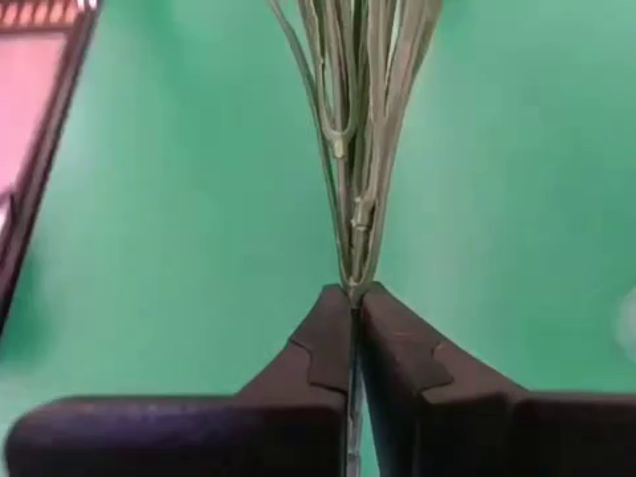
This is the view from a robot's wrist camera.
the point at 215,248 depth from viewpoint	27.9cm
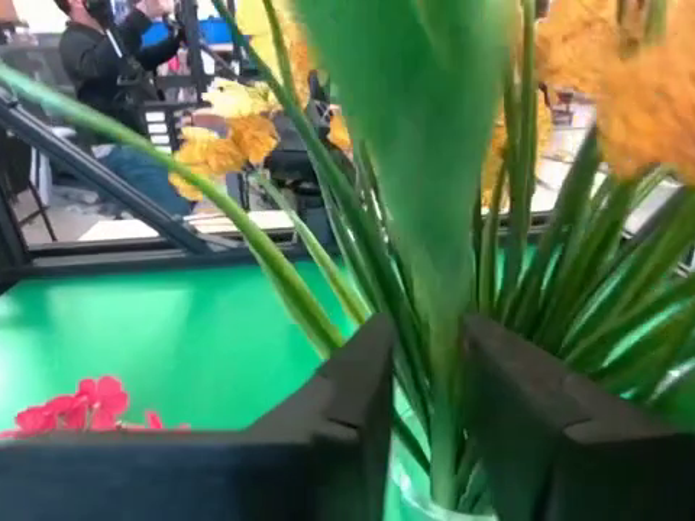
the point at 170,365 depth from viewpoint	40.1cm
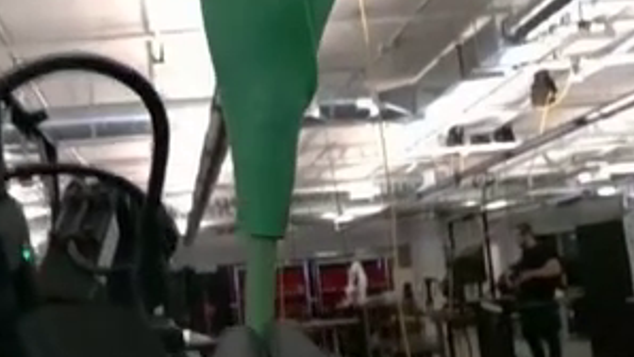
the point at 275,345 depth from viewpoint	9.3cm
